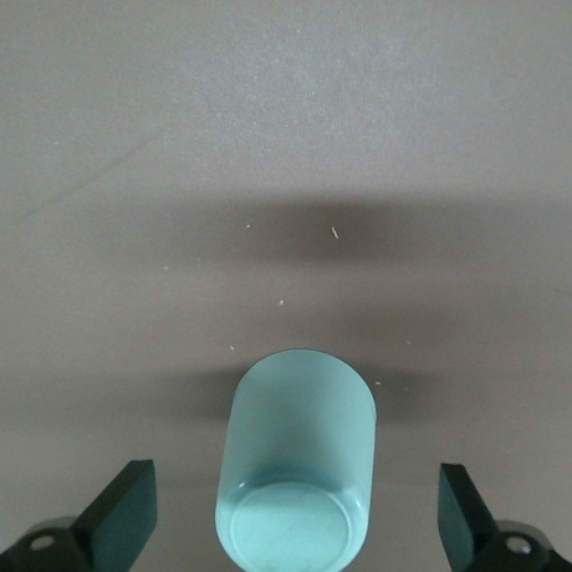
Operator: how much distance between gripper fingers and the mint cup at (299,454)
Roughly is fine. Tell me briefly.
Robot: Approximately 10 mm.
